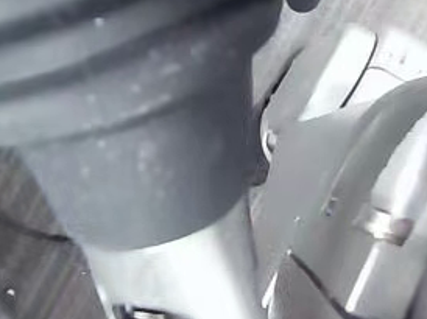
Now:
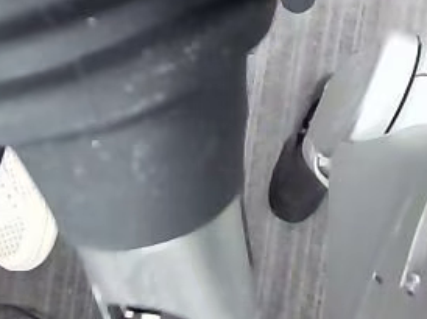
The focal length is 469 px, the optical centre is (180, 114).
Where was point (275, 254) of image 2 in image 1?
hidden
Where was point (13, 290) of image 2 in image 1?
out of view
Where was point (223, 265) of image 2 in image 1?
on the gripper
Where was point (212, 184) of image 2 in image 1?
on the gripper
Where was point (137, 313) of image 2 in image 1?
on the gripper
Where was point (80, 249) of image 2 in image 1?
on the gripper
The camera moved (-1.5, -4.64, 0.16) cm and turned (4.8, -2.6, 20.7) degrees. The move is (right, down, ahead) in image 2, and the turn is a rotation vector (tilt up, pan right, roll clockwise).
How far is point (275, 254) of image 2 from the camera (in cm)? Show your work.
Same point in image 1: hidden, so can't triangulate
Depth by eye ≈ 59.6 cm
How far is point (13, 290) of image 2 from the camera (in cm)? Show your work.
Same point in image 1: out of view, so can't triangulate
Depth by eye ≈ 66.8 cm
